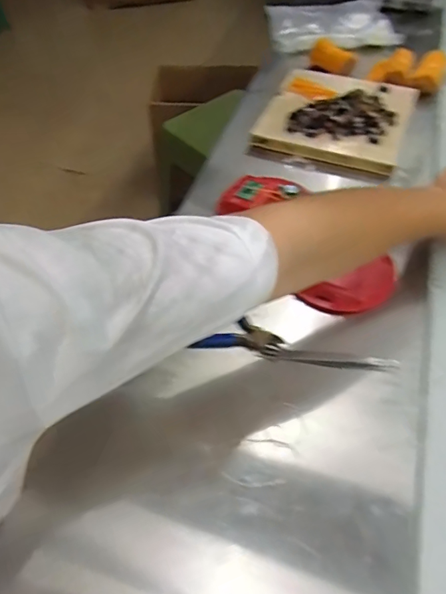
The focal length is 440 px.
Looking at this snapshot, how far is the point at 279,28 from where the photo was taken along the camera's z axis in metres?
0.854

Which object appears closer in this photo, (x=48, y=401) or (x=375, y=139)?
(x=48, y=401)

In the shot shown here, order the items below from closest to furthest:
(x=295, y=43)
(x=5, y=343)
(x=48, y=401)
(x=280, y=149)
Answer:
(x=5, y=343) < (x=48, y=401) < (x=280, y=149) < (x=295, y=43)

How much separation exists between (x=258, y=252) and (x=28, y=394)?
6.02 inches

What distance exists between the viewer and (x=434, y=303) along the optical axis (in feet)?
1.547

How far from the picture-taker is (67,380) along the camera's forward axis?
22.0 centimetres

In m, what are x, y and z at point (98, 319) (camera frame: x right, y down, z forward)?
(-0.060, 0.011, 0.211)

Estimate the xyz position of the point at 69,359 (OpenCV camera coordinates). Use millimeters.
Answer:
(-74, 30, 211)

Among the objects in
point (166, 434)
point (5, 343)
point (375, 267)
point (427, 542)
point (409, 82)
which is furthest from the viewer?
point (409, 82)

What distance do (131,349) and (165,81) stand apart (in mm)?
1511

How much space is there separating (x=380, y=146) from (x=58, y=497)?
577mm

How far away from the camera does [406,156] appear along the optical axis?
0.595m

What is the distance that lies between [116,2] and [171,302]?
273.4 centimetres

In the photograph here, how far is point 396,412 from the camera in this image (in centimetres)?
40.4

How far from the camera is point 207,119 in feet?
3.799

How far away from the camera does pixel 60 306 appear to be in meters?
0.193

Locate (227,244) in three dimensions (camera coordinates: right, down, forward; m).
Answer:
(0.002, -0.032, 0.270)

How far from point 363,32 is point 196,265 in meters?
0.774

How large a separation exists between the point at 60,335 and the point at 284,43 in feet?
2.699

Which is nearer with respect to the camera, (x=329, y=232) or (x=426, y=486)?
(x=329, y=232)

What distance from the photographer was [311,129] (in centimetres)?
62.3

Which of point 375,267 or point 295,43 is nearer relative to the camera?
point 375,267

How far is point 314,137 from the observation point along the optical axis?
62.2 centimetres
